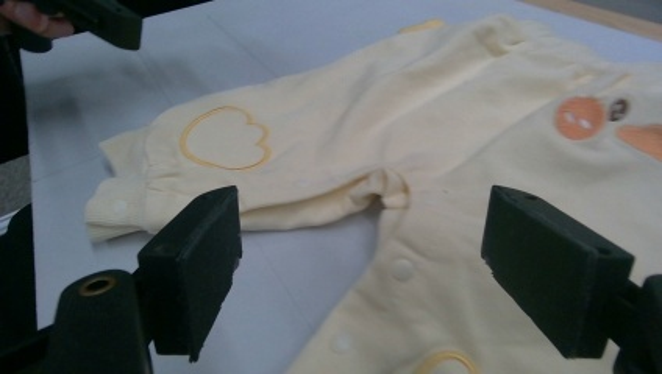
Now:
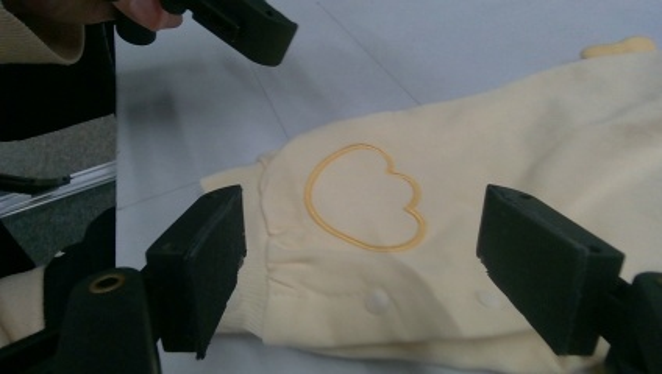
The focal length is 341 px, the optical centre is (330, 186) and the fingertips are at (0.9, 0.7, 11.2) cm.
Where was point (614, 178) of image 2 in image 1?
[403, 107]
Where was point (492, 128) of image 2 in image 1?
[327, 87]
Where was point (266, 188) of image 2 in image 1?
[148, 138]
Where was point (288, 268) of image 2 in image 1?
[161, 180]
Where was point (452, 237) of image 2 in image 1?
[288, 156]
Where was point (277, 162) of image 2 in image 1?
[157, 123]
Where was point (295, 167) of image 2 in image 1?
[172, 124]
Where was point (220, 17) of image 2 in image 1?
[83, 15]
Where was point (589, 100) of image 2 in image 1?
[391, 61]
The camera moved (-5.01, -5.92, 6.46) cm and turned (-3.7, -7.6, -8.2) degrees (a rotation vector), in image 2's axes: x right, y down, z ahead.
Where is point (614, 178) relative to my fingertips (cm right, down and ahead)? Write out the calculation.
Match in image 1: (403, 107)
Lens distortion: small
Without the rotation = (403, 107) rotated by (3.7, 7.6, 8.2) degrees = (467, 95)
Disparity in x = 467 − 614 = -147 px
Pixels from centre = 467 − 330 = 137 px
Depth = (focal length × move right − pixels from centre × move ahead) ÷ disparity = (341 × (-5.01) − 137 × 6.46) ÷ (-147) = (-1708.41 − 885.02) ÷ (-147) = -2593.43 ÷ (-147) = 17.6 cm
Right of the camera ≈ 14.8 cm
Down from the camera ≈ -0.4 cm
Offset = (right, down, depth) − fingertips = (14.8, -0.4, 17.6) − (0.9, 0.7, 11.2) = (13.9, -1.1, 6.4) cm
Is that point where the fingertips would close? no
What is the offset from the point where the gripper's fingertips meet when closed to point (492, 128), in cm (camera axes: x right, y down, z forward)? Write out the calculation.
Match in image 1: (327, 87)
Lens distortion: small
Without the rotation = (327, 87) rotated by (3.7, 7.6, 8.2) degrees = (389, 65)
Disparity in x = 389 − 492 = -103 px
Pixels from centre = 389 − 330 = 59 px
Depth = (focal length × move right − pixels from centre × move ahead) ÷ disparity = (341 × (-5.01) − 59 × 6.46) ÷ (-103) = (-1708.41 − 381.14) ÷ (-103) = -2089.55 ÷ (-103) = 20.3 cm
Right of the camera = (x − centre x) × depth ÷ focal length = (492 − 330) × 20.3 ÷ 341 = 9.6 cm
Down from the camera = (y − centre y) × depth ÷ focal length = (128 − 186) × 20.3 ÷ 341 = -3.5 cm
Offset = (right, down, depth) − fingertips = (9.6, -3.5, 20.3) − (0.9, 0.7, 11.2) = (8.7, -4.2, 9.1) cm
Is that point where the fingertips would close? no
